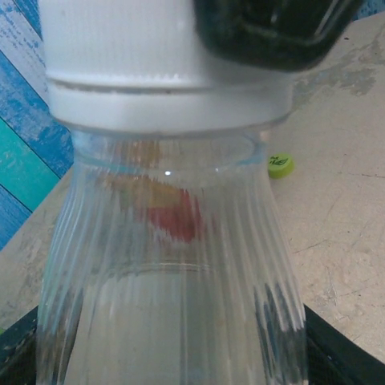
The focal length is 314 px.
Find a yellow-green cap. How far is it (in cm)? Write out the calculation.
Pixel: (280, 165)
Endpoints: (269, 166), (293, 166)
Apparent span = 293 - 269 = 24 px
Actual span ~ 2.6 cm
Distance from the camera = focal length * actual span / apparent span = 314 * 2.6 / 24 = 34.0 cm
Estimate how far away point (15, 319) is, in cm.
39.6
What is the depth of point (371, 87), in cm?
36.8
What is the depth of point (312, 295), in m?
0.235
